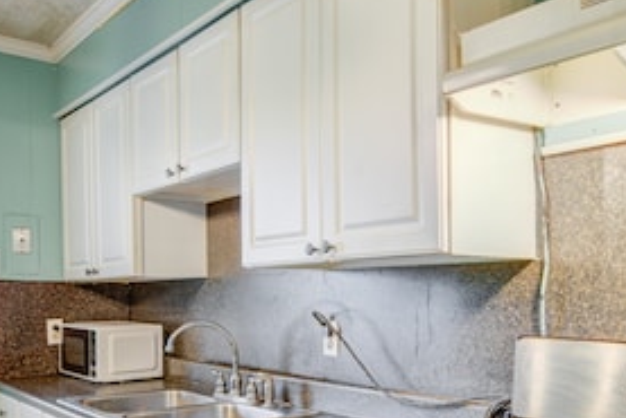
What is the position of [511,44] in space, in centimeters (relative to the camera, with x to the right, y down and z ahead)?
(35, -28, 119)

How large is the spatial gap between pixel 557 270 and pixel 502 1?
0.60m

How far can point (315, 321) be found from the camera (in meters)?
2.14

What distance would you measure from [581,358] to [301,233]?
73 centimetres

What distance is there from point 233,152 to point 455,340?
84 centimetres

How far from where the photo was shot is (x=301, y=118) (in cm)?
170

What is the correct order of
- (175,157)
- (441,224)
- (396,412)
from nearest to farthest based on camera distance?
(441,224) → (396,412) → (175,157)

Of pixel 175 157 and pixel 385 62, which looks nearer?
pixel 385 62

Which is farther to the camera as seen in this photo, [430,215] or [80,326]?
[80,326]

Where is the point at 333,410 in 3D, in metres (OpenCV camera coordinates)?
(0.06, 0.62, 1.95)

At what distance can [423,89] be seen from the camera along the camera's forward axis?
139 cm

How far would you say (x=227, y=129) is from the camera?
2.01 metres

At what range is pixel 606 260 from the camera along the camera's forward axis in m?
1.38

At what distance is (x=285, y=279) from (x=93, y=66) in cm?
130

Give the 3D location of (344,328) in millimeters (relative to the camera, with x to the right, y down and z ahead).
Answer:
(100, 380, 2007)

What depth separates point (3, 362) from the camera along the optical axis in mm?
2908

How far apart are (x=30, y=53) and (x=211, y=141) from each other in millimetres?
1590

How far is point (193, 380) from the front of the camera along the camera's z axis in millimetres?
2665

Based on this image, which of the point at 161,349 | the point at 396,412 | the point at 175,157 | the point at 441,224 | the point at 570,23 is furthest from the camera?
the point at 161,349

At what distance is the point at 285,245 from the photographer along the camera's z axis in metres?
1.73

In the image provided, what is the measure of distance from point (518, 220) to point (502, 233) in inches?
2.5

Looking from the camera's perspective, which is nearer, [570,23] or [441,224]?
[570,23]

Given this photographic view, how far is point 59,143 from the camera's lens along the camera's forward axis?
324cm
